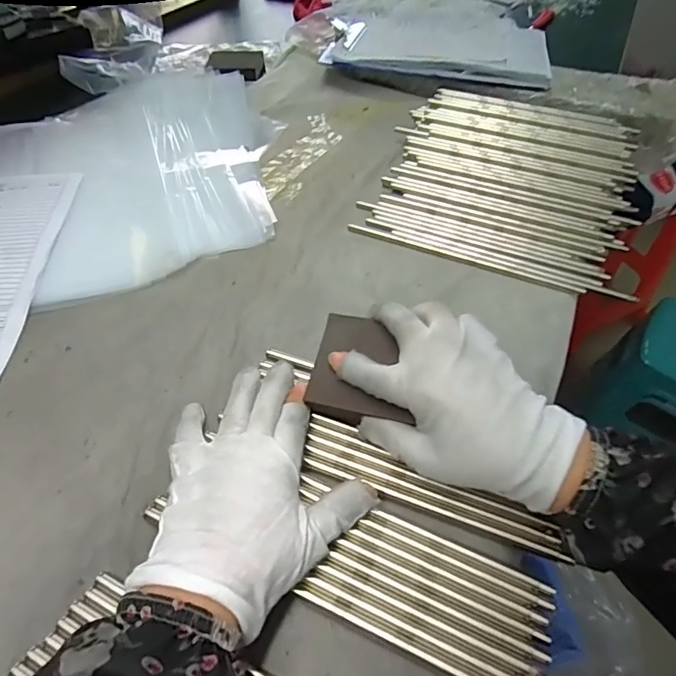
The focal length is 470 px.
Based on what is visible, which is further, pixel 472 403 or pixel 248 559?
pixel 472 403

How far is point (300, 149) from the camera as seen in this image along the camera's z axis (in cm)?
56.9

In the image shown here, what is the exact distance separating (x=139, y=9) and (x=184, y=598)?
0.946m

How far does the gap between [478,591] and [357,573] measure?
0.066 metres

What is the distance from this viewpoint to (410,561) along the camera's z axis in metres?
0.276

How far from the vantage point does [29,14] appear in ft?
2.210

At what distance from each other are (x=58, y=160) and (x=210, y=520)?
47.9cm

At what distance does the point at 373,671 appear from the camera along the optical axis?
0.248m

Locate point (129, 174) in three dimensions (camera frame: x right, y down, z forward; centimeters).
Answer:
(-23.0, -18.1, 50.7)

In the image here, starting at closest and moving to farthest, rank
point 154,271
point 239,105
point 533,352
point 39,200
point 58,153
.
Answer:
point 533,352 → point 154,271 → point 39,200 → point 58,153 → point 239,105

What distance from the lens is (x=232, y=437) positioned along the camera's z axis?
29.6cm

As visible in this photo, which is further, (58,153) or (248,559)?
(58,153)

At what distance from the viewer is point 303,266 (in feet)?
1.412

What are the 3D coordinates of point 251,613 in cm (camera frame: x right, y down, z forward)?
(-4.0, 12.6, 22.7)

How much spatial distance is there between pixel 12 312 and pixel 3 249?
0.081 metres

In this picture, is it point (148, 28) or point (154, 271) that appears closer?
point (154, 271)

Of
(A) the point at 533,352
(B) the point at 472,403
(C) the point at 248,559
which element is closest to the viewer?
(C) the point at 248,559

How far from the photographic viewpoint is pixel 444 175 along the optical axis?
508 mm

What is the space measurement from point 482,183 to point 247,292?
11.08 inches

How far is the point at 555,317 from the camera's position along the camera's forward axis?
1.330 ft

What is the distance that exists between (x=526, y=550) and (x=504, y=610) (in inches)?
1.47

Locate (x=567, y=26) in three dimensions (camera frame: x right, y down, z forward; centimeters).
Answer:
(47.1, -64.0, 90.6)

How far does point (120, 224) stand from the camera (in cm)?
45.6
